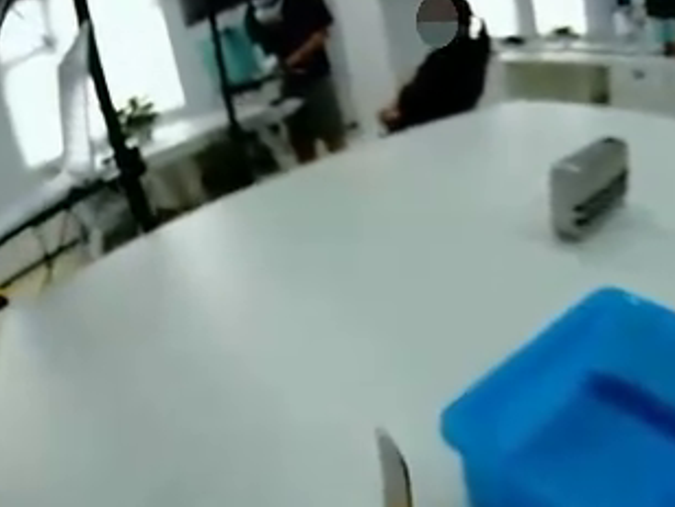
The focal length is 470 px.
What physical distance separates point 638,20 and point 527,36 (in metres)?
1.41

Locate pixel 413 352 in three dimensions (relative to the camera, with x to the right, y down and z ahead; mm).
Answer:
(48, 63, 287)

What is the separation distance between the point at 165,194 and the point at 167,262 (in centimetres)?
243.4

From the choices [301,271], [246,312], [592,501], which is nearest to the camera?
[592,501]

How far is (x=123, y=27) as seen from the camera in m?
3.56

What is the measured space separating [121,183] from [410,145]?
21.18 inches

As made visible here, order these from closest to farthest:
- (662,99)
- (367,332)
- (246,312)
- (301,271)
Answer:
(367,332), (246,312), (301,271), (662,99)

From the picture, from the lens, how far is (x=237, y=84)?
5.563 feet

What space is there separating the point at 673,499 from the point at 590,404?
0.234ft

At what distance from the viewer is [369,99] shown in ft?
13.45

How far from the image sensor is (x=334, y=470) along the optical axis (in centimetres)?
21.6

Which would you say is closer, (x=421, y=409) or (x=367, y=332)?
(x=421, y=409)

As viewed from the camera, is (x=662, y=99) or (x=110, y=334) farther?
(x=662, y=99)

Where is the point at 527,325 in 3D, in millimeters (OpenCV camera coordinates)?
(123, 46, 282)

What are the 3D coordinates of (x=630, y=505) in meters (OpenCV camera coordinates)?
(0.124, 0.107, 0.148)

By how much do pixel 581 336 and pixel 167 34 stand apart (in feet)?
14.79

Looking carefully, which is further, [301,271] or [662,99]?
[662,99]

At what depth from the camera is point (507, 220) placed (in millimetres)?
432

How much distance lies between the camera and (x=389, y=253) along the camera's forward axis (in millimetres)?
421

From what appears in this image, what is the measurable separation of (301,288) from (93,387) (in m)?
0.20

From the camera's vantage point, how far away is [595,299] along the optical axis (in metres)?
0.20

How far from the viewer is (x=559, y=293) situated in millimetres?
306

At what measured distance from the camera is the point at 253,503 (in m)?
0.21
